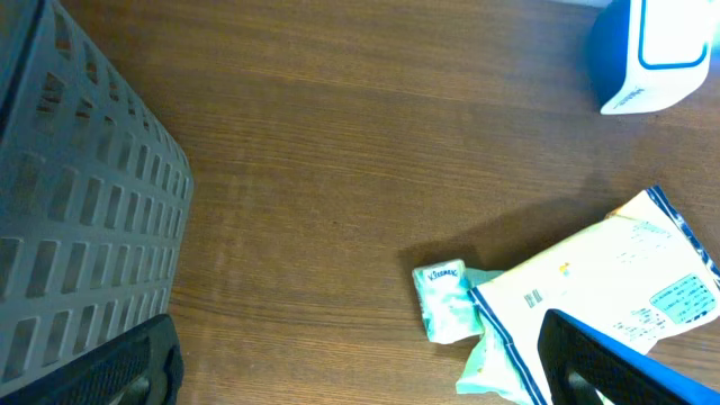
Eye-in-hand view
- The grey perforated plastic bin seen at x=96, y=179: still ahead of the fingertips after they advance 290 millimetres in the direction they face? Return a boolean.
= False
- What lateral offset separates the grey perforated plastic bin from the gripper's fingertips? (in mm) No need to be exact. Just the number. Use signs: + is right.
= -152
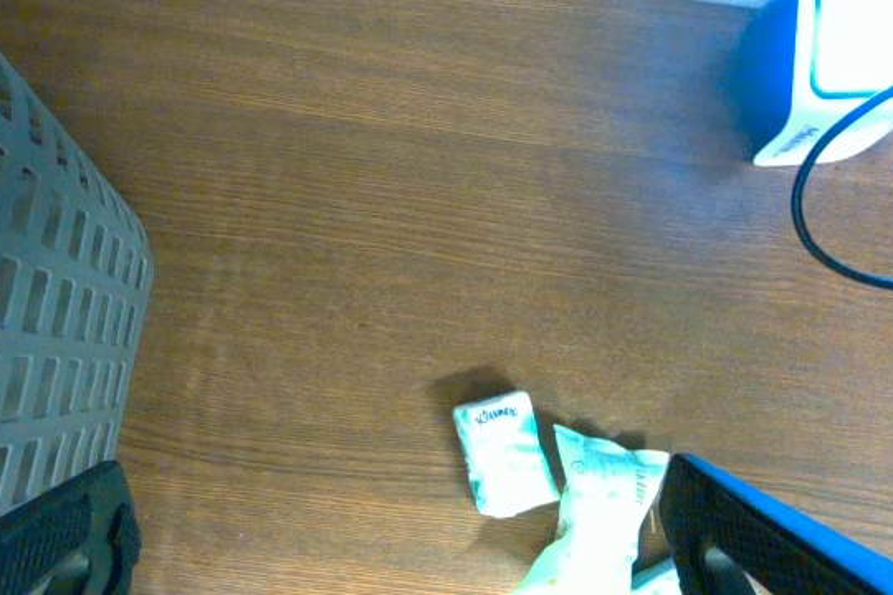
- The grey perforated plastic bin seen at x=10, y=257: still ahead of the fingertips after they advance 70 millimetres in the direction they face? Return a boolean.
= True
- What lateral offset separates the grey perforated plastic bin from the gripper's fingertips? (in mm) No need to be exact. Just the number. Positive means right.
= -156
